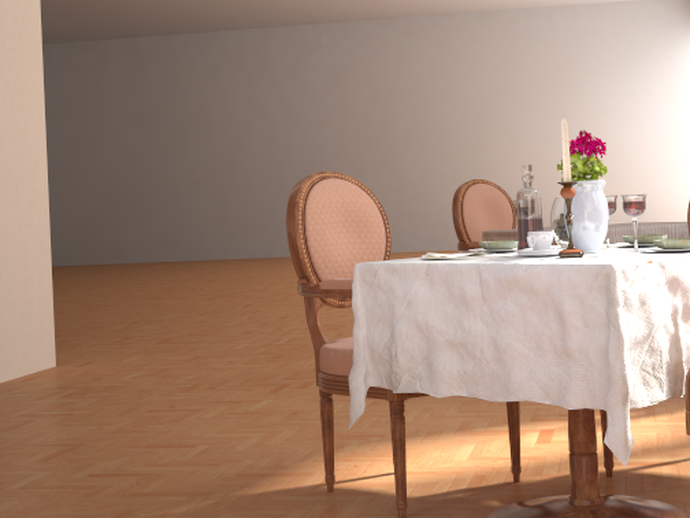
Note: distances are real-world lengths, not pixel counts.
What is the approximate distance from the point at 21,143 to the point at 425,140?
14301 millimetres

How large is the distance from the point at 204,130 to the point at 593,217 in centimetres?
1889

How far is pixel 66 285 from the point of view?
15.5 m

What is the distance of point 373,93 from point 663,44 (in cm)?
494

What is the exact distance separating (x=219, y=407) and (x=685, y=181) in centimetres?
1574

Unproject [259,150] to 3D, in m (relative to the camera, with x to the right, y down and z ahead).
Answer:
(-1.49, -1.90, 21.22)

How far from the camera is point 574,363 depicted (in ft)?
8.39

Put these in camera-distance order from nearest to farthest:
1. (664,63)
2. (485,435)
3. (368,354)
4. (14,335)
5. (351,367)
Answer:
(368,354)
(351,367)
(485,435)
(14,335)
(664,63)

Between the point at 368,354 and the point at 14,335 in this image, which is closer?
the point at 368,354

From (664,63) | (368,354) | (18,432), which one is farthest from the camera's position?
(664,63)

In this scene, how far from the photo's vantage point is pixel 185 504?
3510 mm

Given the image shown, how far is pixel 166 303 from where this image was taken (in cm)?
1147

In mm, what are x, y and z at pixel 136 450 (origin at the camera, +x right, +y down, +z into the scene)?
(-731, 668, 4366)

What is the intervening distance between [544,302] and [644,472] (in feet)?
3.90

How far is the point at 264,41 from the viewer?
830 inches

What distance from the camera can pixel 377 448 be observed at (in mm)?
4141

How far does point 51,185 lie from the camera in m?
22.1

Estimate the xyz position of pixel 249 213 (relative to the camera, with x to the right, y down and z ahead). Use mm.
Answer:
(-1653, -809, 21312)

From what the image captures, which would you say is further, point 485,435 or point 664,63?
point 664,63

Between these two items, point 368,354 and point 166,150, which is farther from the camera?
point 166,150

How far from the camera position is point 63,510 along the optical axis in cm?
353

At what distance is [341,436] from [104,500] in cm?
104

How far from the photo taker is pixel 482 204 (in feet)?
20.3
